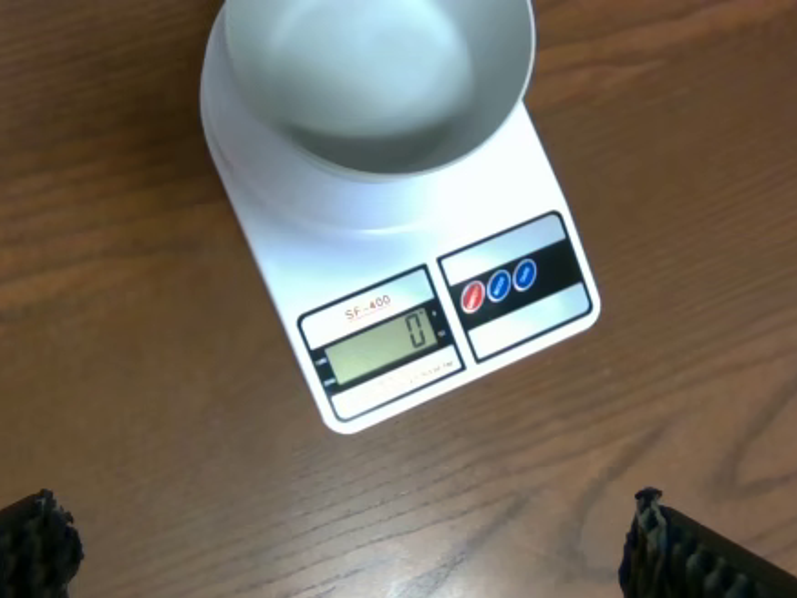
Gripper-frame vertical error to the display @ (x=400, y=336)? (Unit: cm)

down: 5.6cm

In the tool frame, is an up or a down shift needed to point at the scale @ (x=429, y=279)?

down

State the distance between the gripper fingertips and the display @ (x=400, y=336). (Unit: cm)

19.3cm

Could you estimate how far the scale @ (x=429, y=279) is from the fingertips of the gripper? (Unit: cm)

20.2cm

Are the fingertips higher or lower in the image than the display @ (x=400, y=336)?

lower

